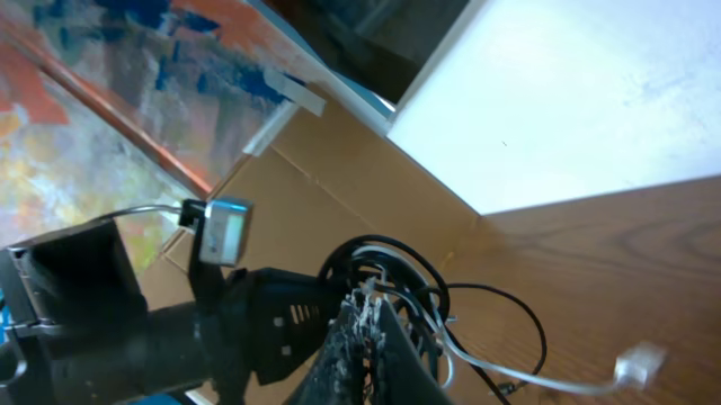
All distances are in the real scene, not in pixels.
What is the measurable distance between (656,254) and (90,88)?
1206mm

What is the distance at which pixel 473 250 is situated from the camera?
0.91 meters

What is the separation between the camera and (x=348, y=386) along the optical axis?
0.213 feet

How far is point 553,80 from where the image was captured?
1.635ft

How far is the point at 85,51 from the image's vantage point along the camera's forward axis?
935mm

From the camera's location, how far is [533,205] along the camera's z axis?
0.80 metres

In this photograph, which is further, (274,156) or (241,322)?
(274,156)

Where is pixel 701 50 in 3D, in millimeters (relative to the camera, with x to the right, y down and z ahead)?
(335, -146, 353)

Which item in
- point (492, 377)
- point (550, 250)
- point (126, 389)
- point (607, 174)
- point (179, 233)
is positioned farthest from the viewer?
point (179, 233)

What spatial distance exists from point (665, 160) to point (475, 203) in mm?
523

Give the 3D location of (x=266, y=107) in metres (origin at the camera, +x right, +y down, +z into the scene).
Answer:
(-0.245, -0.252, 0.988)

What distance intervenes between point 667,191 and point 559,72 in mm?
222

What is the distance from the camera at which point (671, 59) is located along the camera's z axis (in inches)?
14.78

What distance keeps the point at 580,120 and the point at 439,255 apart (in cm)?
56.4

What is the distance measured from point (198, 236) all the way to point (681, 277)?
486 millimetres

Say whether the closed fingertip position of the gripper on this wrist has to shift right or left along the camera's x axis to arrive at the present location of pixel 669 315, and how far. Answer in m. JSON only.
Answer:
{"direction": "right", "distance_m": 0.325}

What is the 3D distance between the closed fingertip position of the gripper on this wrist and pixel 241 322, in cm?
15.8

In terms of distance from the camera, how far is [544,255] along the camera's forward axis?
0.64m

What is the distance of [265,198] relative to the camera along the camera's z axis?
959 mm

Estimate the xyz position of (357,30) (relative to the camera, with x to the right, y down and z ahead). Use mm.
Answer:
(2, -385, 826)

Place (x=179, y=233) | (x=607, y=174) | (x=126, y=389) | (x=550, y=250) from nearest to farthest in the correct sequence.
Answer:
(x=126, y=389), (x=607, y=174), (x=550, y=250), (x=179, y=233)

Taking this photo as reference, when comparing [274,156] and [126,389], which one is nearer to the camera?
[126,389]

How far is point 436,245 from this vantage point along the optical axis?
101.2 cm

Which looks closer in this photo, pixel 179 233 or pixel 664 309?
pixel 664 309

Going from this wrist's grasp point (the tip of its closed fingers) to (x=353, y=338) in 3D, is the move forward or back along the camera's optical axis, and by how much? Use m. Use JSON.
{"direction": "back", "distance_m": 0.017}

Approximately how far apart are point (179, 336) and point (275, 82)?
34.43 inches

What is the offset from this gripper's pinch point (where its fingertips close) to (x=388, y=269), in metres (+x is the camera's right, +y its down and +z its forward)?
(0.022, 0.014, 0.165)
